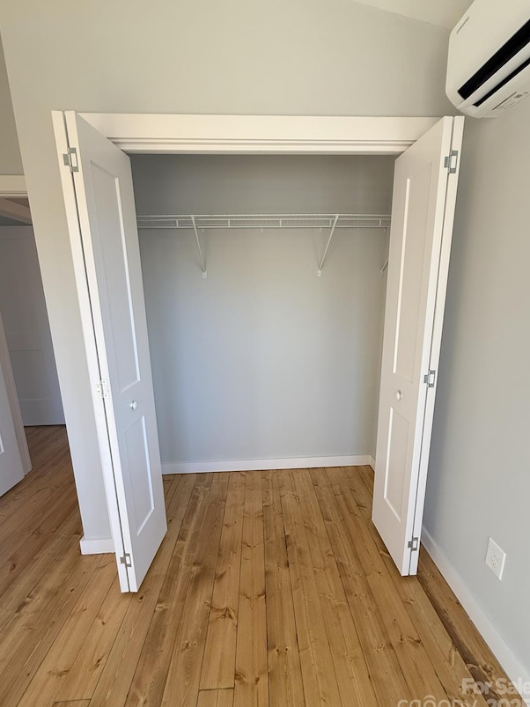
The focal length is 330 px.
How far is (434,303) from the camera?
143cm

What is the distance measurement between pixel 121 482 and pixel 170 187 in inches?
74.8

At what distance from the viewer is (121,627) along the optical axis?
1.54 metres

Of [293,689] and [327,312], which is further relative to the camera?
[327,312]

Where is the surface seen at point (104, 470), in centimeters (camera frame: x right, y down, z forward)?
(-73, 53, 152)

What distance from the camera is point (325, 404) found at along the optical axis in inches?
106

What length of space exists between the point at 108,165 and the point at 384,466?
6.88 ft

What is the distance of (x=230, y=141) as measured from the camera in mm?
1523

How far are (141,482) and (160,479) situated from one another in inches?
10.9

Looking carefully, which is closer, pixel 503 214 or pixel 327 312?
pixel 503 214

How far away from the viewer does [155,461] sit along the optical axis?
1.96 m

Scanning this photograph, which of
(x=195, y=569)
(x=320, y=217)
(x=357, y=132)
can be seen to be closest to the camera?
(x=357, y=132)

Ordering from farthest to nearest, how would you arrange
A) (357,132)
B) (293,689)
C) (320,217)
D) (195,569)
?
(320,217) > (195,569) > (357,132) > (293,689)

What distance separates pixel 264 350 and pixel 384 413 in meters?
1.02

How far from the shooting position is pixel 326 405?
106 inches

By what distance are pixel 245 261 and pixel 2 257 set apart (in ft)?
9.45

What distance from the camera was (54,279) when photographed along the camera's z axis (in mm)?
1645

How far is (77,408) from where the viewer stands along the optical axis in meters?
1.77

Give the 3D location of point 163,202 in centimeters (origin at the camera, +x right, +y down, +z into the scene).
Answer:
(-71, -106, 232)

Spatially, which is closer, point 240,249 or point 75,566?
point 75,566

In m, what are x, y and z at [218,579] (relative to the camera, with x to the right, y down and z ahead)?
(-0.25, 1.21, 1.77)

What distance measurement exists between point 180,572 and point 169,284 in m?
1.84

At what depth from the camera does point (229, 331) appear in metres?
2.53
